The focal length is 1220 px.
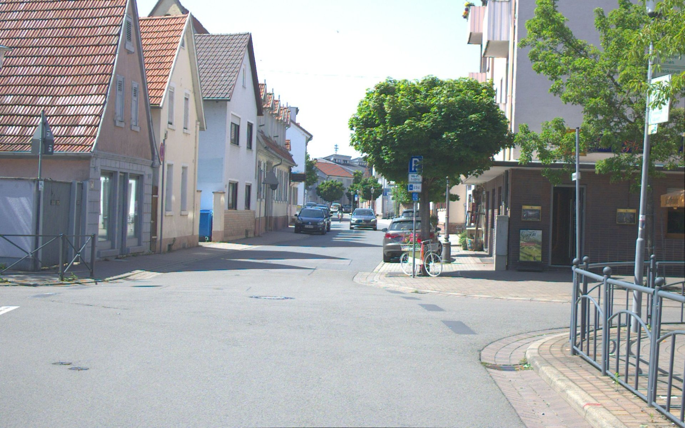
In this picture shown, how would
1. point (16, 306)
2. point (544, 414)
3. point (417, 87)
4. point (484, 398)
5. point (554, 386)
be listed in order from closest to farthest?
point (544, 414) → point (484, 398) → point (554, 386) → point (16, 306) → point (417, 87)

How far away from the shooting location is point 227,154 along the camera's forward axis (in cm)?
5053

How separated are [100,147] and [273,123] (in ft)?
118

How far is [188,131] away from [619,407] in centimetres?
3233

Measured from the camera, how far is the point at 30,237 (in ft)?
87.3

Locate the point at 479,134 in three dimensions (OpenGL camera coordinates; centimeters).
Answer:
(339, 181, -2965)

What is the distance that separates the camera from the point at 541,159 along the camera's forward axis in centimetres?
3275

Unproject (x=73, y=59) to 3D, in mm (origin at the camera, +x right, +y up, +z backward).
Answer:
(-7174, 4006, -32899)

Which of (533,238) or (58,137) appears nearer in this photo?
(58,137)

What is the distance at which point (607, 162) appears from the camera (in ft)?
89.0

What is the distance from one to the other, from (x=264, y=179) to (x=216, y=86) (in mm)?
8530

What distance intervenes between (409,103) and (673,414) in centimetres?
2138

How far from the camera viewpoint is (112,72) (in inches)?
1264

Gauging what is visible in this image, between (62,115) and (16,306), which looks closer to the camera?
(16,306)

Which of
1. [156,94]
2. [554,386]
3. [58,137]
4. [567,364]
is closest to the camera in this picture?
[554,386]

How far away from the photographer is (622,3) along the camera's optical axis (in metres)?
32.6

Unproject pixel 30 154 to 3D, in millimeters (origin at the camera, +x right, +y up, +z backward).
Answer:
(-7848, 1395, -30971)

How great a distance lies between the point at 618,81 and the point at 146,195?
15190 millimetres

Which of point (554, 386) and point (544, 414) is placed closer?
point (544, 414)

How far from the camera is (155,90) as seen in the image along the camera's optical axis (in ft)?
118

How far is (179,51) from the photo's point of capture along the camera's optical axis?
130 ft

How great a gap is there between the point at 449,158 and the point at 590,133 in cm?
507

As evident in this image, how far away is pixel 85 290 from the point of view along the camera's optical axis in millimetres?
21683
